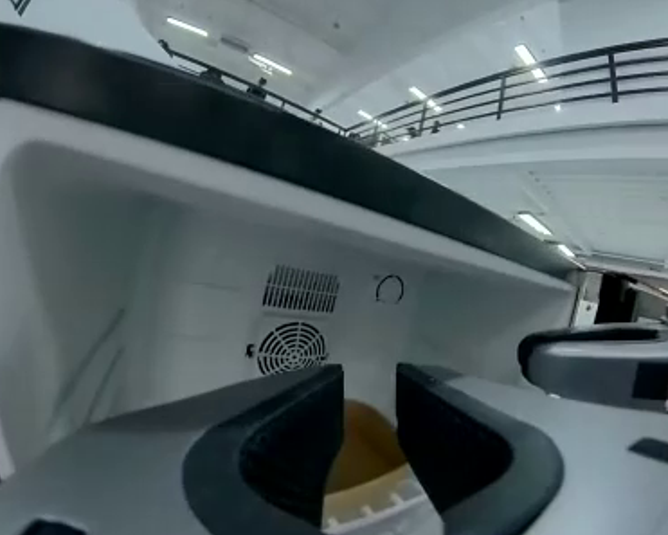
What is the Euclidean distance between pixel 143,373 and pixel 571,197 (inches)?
roughly 158.9 inches
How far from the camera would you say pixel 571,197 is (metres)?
2.588 metres, roughly.
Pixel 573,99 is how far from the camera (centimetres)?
Its depth is about 175.6 centimetres.
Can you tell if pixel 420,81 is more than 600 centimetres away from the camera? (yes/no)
no
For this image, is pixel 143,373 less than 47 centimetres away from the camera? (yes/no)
yes
